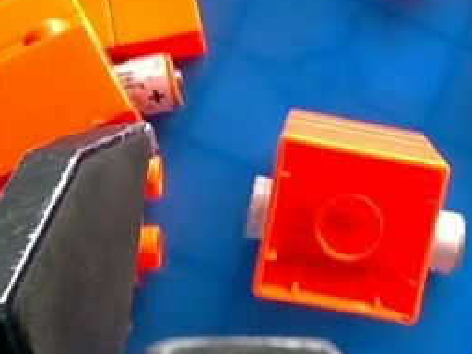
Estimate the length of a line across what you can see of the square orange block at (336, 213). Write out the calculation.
Real size ≈ 3.0 cm
Endpoints: (269, 201), (432, 232)
Apparent size = √((432 - 269)² + (232 - 201)²) = 166 px
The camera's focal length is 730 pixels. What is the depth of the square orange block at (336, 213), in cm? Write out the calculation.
Distance from the camera = focal length · real size / apparent size = 730 · 3.0 / 166 = 13.2 cm
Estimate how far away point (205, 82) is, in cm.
16.8
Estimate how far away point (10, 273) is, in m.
0.06
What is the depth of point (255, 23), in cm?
17.3
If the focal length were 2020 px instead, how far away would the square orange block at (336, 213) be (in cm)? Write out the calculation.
Distance from the camera = focal length · real size / apparent size = 2020 · 3.0 / 166 = 36.5 cm
